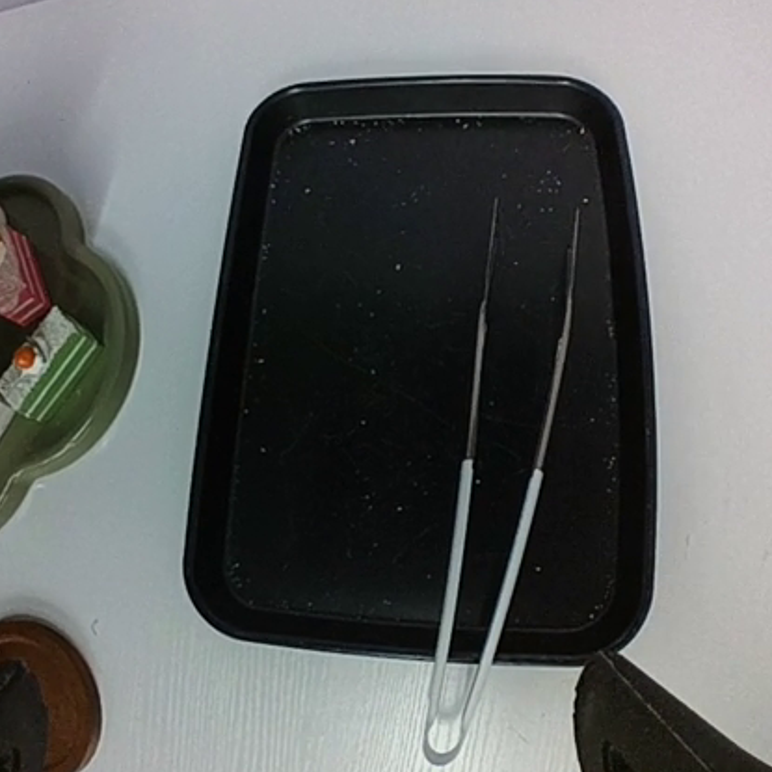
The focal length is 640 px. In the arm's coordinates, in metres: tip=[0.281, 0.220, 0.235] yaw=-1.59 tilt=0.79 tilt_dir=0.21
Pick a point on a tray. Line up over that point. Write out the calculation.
Tray: pixel (348, 339)
Spot straight below the gripper: (417, 612)
Gap right in the picture ≈ -0.031 m
Gap up in the picture ≈ 0.152 m
Picture right, in the arm's axes = (cos(yaw), sin(yaw)) = (cos(-1.59), sin(-1.59)) = (-0.019, -1.000)
Picture up, in the arm's axes = (-sin(yaw), cos(yaw)) = (1.000, -0.019)
Move = gap right * picture right + gap up * picture up = -0.031 * (-0.019, -1.000) + 0.152 * (1.000, -0.019) = (0.153, 0.028) m
Goal = tip + move = (0.281, 0.220) + (0.153, 0.028) = (0.434, 0.248) m
Length of the move = sqrt(0.153^2 + 0.028^2) = 0.156 m
Lined up already (within 0.02 m)? 0.156 >= 0.02, so no
